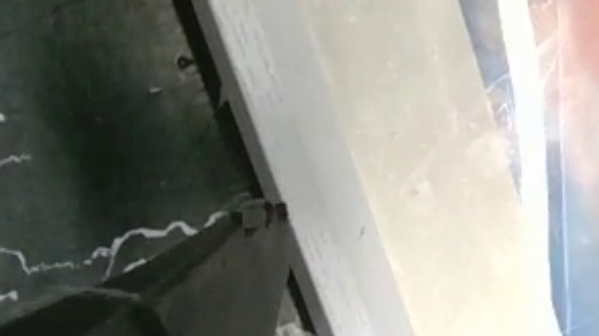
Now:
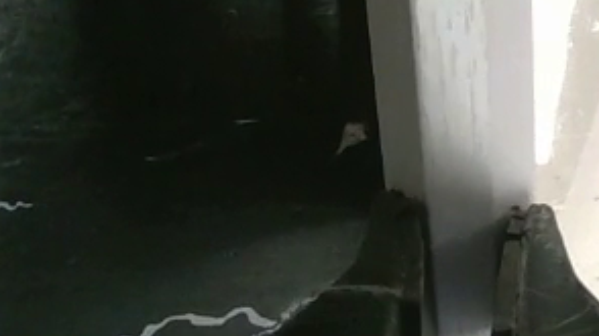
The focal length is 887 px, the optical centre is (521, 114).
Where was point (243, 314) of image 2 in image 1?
[178, 227]
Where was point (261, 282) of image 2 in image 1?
[186, 201]
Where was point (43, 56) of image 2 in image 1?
[27, 59]
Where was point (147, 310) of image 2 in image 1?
[113, 227]
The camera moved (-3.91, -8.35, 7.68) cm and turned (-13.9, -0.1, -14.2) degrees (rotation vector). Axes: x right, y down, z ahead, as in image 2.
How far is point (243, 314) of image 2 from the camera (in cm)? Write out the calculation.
Same point in image 1: (178, 227)
Lens distortion: small
With the camera's turn undone = (178, 227) rotated by (13.9, 0.1, 14.2) degrees = (186, -76)
Disparity in y = -76 − 314 = -390 px
Pixels from centre = -76 − 114 = -190 px
Depth = (focal length × move down − pixels from centre × move ahead) ÷ disparity = (887 × (-8.35) − (-190) × 7.68) ÷ (-390) = (-7406.45 − (-1459.2)) ÷ (-390) = -5947.25 ÷ (-390) = 15.2 cm
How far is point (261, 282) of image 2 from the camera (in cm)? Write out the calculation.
Same point in image 1: (186, 201)
Lens distortion: small
With the camera's turn undone = (186, 201) rotated by (13.9, 0.1, 14.2) degrees = (198, -100)
Disparity in y = -100 − 282 = -382 px
Pixels from centre = -100 − 114 = -214 px
Depth = (focal length × move down − pixels from centre × move ahead) ÷ disparity = (887 × (-8.35) − (-214) × 7.68) ÷ (-382) = (-7406.45 − (-1643.52)) ÷ (-382) = -5762.93 ÷ (-382) = 15.1 cm
